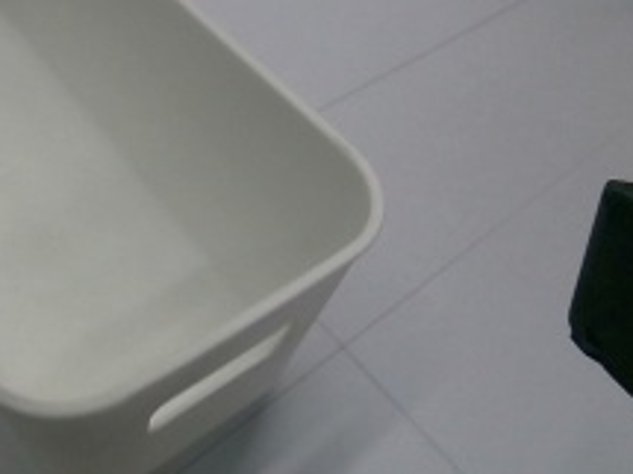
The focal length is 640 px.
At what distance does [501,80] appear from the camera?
0.341 m

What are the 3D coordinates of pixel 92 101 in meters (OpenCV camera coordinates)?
(-0.090, -0.054, 0.247)

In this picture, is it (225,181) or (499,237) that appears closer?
(225,181)

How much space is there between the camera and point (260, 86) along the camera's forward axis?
16.5 cm

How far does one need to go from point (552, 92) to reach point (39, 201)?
10.04 inches

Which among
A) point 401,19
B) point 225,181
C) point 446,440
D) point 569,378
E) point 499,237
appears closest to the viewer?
point 225,181

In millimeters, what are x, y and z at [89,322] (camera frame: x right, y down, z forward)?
(-78, 29, 210)

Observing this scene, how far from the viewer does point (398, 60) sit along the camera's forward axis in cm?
33.4

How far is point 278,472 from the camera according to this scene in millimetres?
199

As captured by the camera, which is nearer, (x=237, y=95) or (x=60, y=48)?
(x=237, y=95)

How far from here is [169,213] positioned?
238 millimetres

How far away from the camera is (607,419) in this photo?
0.788 ft

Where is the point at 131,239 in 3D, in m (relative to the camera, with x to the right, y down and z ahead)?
(-0.070, 0.001, 0.233)

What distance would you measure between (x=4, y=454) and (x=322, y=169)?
128mm

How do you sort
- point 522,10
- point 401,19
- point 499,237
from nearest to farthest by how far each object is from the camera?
point 499,237 → point 401,19 → point 522,10

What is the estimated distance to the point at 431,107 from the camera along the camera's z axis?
0.318 metres

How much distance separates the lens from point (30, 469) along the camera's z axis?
165mm

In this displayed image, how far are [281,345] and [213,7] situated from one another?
8.87 inches

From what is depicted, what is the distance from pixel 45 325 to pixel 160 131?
7.8 centimetres

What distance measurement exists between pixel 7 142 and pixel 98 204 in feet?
0.163

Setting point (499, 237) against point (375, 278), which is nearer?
point (375, 278)

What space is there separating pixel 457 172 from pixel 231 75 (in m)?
0.151

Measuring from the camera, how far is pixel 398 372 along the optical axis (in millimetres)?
231
